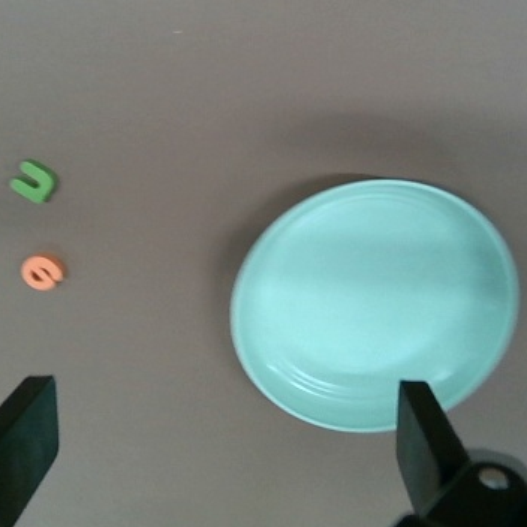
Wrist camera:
<question>Distance of the blue plate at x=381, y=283 from the lens, in centimeters?</question>
<answer>It's about 41.8 centimeters away.</answer>
<question>which way to nudge the arm for the blue plate, left or right</question>
<answer>Should be right.</answer>
